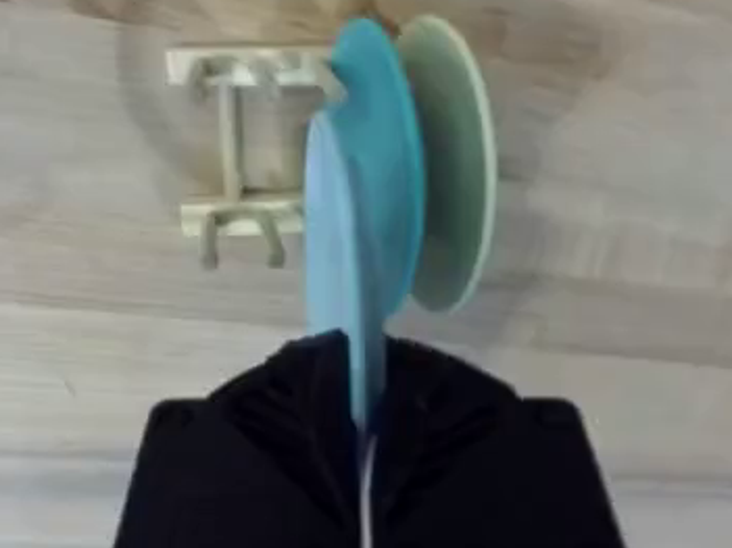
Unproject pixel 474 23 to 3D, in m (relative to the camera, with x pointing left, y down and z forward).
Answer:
(-0.049, -0.114, 0.351)

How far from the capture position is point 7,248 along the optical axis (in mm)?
355

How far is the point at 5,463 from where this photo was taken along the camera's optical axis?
0.40 m

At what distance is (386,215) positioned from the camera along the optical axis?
0.27 meters

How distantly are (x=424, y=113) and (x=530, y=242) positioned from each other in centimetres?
13.9

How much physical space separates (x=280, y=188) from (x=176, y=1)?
9.3 centimetres

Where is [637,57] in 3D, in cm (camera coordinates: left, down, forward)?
(-12.9, -10.4, 37.0)

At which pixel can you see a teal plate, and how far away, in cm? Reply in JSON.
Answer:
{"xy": [386, 134], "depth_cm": 26.4}

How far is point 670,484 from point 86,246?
372 millimetres

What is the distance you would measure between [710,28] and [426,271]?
198mm

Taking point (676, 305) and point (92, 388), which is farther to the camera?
point (676, 305)

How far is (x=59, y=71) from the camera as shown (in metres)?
0.33

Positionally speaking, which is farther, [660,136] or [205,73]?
[660,136]

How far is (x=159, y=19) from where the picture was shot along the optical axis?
1.079 feet

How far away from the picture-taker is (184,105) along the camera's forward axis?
34.4cm

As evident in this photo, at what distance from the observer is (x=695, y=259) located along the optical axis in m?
0.42

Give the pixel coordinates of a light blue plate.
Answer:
[332,248]

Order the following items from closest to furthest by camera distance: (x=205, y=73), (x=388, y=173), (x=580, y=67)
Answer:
(x=388, y=173)
(x=205, y=73)
(x=580, y=67)

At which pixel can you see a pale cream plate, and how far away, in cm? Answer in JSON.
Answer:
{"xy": [457, 165], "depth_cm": 26.7}

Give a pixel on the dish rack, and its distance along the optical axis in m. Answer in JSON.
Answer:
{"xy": [230, 146], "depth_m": 0.347}

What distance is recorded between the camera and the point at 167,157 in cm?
35.1
